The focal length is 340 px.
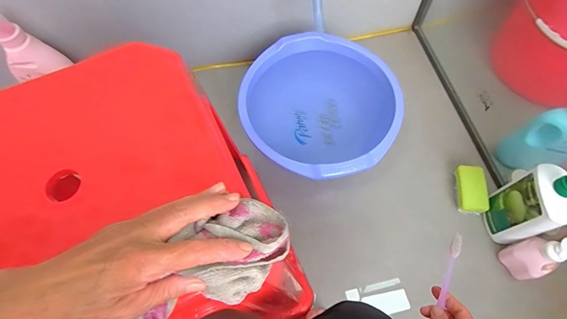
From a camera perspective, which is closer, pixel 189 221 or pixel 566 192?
pixel 189 221

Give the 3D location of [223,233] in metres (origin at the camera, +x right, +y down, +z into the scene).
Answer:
(-0.048, 0.059, 0.268)

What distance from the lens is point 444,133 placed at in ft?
2.782

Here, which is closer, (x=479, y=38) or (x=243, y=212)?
(x=243, y=212)

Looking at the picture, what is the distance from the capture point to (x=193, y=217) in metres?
0.259

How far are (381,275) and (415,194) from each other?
0.205 m

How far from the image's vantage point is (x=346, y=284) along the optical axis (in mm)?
750

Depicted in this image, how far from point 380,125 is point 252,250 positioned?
0.602m

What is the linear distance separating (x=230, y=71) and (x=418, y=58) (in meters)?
0.529

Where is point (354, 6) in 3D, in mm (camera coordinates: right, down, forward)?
(182, -389, 861)

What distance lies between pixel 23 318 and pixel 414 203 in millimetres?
740

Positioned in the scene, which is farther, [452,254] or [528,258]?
[528,258]

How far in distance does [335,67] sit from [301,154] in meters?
0.224

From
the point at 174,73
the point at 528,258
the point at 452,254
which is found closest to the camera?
the point at 174,73

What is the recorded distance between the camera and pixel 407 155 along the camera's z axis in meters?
0.834

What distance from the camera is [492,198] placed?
2.438ft

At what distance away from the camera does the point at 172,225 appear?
25.2cm

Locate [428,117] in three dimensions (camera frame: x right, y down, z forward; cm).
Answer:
(37.3, -10.7, 86.7)

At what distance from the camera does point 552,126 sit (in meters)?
0.668

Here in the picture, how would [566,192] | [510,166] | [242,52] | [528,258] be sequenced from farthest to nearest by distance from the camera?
[242,52]
[510,166]
[528,258]
[566,192]

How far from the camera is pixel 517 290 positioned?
693 mm

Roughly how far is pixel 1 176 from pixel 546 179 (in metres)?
0.774

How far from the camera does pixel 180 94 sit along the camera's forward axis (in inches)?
14.32
